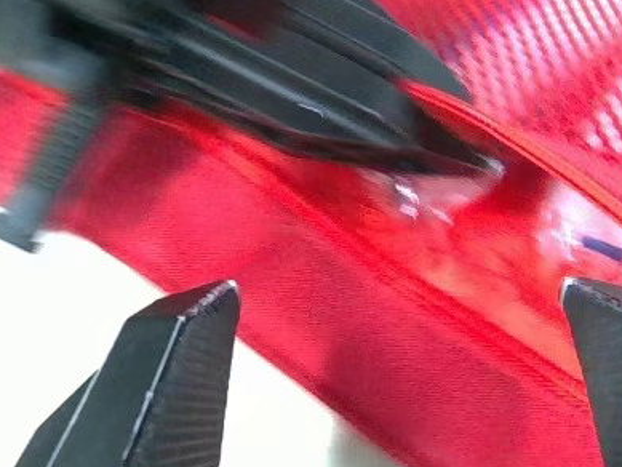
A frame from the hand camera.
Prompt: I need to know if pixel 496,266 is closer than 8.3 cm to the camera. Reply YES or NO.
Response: NO

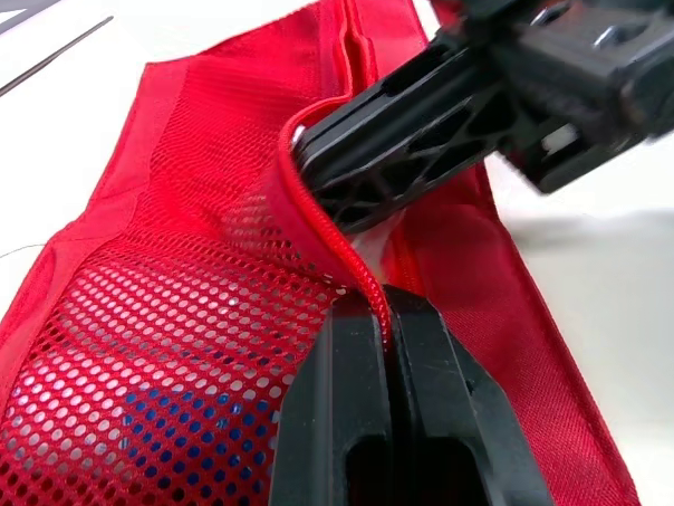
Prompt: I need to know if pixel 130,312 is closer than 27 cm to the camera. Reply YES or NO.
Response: YES

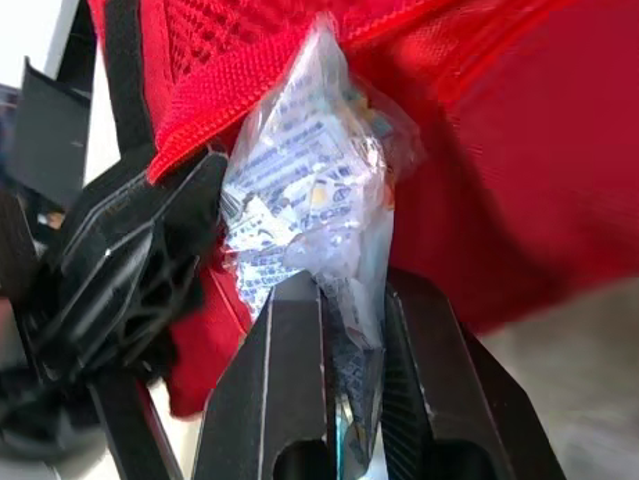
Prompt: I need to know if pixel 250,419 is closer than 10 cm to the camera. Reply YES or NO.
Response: YES

